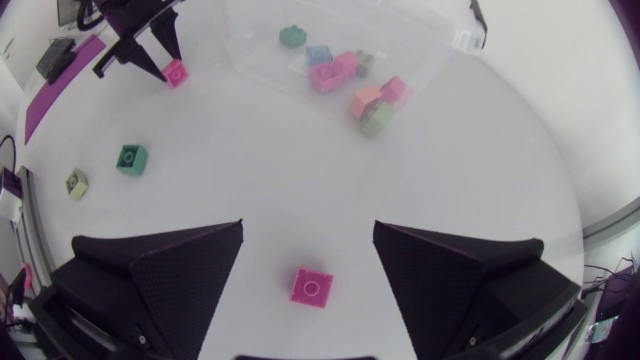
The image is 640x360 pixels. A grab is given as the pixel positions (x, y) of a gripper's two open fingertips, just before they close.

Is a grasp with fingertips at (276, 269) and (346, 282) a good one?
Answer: Yes

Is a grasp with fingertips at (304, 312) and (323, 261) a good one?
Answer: Yes

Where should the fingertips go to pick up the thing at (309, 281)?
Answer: [[281, 278], [337, 292]]

